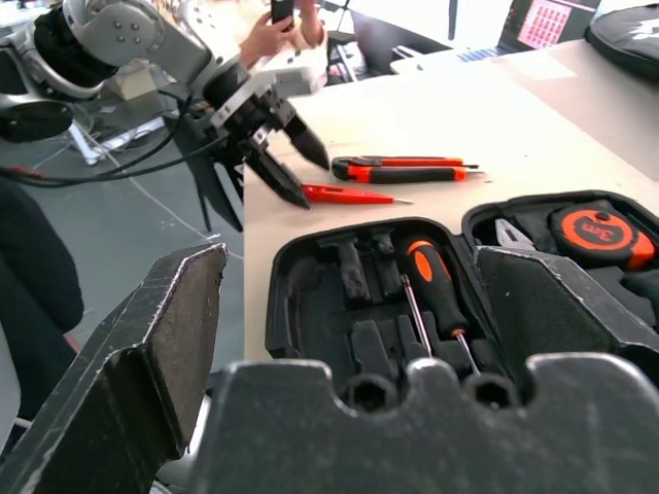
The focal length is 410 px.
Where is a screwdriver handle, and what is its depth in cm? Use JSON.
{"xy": [430, 280], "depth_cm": 28.4}
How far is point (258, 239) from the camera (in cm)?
38.2
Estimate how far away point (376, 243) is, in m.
0.324
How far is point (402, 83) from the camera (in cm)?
61.0
